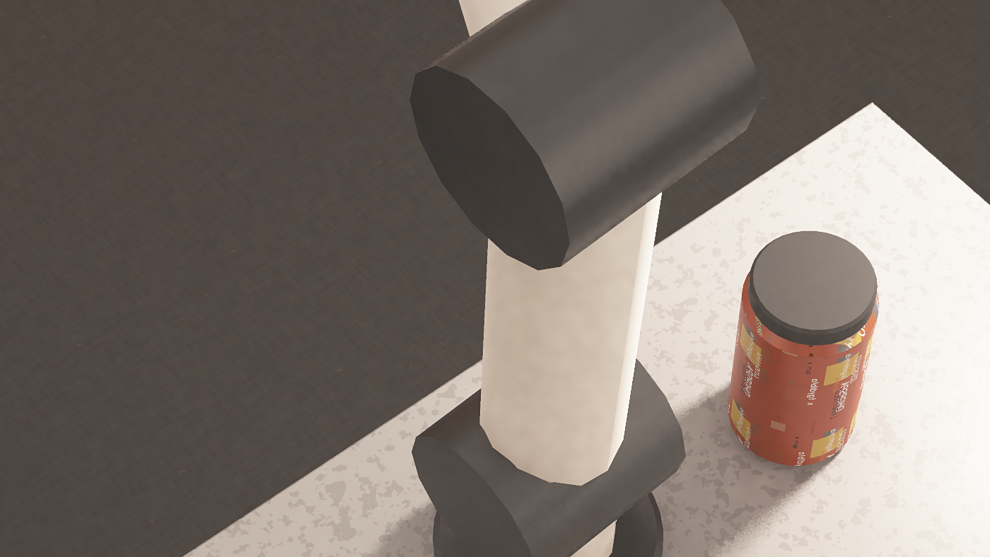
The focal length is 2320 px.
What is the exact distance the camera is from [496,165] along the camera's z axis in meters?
0.997

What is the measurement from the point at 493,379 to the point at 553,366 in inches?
2.25

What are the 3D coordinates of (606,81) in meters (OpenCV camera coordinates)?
(0.047, -0.083, 0.975)

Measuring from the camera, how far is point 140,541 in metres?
2.374

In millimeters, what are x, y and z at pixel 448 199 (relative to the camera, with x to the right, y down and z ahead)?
(-52, -89, 2622)

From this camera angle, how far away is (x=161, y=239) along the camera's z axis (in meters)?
2.596

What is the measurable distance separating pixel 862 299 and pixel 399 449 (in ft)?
1.020

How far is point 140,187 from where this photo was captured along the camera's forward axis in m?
2.638

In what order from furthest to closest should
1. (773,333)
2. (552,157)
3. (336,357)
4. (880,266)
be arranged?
(336,357)
(880,266)
(773,333)
(552,157)

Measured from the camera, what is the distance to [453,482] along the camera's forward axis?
4.200 ft

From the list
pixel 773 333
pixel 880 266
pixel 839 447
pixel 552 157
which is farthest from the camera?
pixel 880 266

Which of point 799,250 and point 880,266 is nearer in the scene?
point 799,250

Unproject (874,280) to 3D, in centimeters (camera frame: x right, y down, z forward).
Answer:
(21.9, 0.1, 133.9)

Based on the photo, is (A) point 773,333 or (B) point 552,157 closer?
(B) point 552,157

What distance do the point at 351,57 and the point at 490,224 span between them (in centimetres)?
173.3

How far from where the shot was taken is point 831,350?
1333 millimetres

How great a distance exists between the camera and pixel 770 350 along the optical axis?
4.409 feet

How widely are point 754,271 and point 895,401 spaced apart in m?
0.179

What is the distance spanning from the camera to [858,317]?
4.347ft

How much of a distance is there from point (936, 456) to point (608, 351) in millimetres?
377

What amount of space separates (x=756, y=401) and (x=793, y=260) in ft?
0.319

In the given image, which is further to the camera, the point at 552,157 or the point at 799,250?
the point at 799,250

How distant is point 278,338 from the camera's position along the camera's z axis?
8.255 feet
